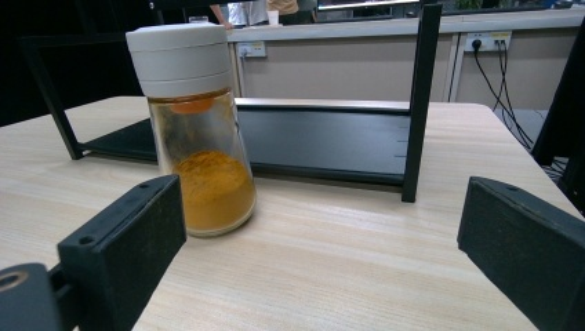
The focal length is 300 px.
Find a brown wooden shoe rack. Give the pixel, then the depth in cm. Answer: not in view
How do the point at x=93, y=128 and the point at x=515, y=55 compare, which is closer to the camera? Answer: the point at x=93, y=128
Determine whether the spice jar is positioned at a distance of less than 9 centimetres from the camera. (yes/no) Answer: no
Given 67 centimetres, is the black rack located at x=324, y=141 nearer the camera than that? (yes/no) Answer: yes
